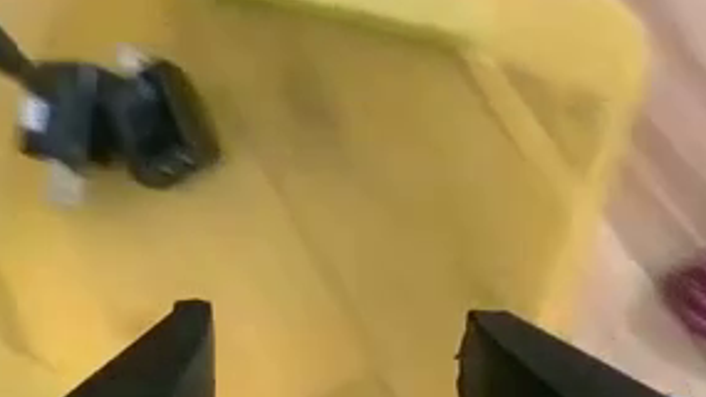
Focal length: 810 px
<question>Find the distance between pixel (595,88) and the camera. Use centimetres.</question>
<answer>Approx. 29 cm.</answer>
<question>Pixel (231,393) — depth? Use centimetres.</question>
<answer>Approx. 31 cm.</answer>
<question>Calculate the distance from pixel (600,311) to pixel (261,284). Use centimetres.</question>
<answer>Approx. 12 cm.</answer>
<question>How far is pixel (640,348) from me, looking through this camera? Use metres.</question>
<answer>Approx. 0.27 m.</answer>
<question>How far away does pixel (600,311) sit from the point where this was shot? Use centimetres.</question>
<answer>Approx. 28 cm.</answer>
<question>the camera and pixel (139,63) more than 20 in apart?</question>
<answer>No.</answer>
